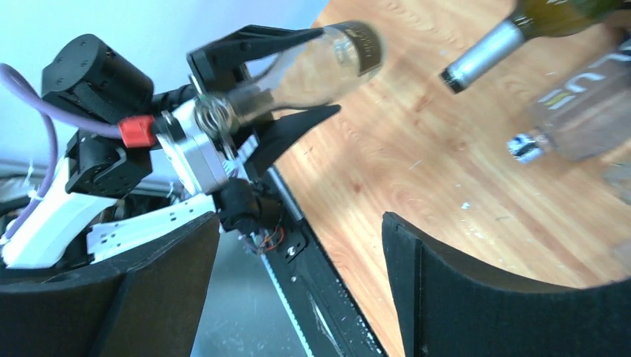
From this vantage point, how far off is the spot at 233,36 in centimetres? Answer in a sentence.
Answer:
The camera is separated from the spot at 233,36 by 27.6 cm.
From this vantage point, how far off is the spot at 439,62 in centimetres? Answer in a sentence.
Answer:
The camera is separated from the spot at 439,62 by 48.5 cm.
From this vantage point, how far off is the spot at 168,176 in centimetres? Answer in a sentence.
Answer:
The camera is separated from the spot at 168,176 by 76.8 cm.
